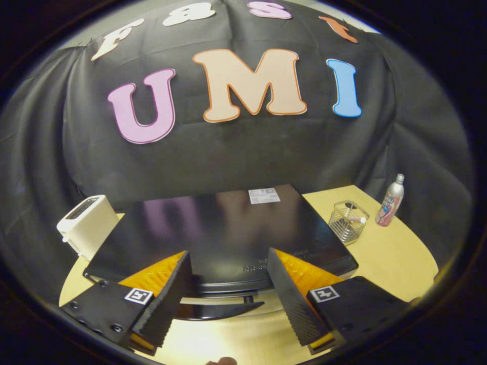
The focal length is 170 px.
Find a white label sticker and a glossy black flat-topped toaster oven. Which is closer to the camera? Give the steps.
White label sticker: pixel (264, 195), depth ≈ 26.7 cm
Glossy black flat-topped toaster oven: pixel (220, 230), depth ≈ 20.1 cm
Compare the depths: 20.1 < 26.7
Closer to the camera: glossy black flat-topped toaster oven
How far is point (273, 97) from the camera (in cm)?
44.5
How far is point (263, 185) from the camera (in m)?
0.622
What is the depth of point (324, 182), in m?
0.632
